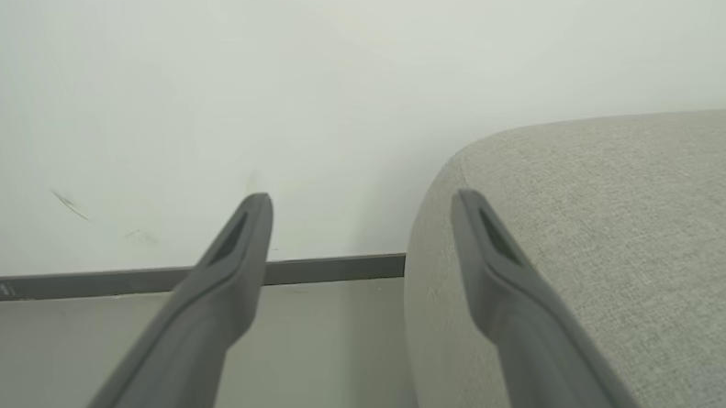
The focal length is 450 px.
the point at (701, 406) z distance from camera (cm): 17.7
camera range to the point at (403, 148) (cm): 64.8
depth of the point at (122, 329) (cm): 67.9
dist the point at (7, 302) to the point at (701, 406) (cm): 92.3
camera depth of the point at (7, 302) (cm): 72.3
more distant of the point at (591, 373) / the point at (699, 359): point at (699, 359)
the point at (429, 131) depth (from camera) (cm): 63.7
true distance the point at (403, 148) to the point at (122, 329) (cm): 51.5
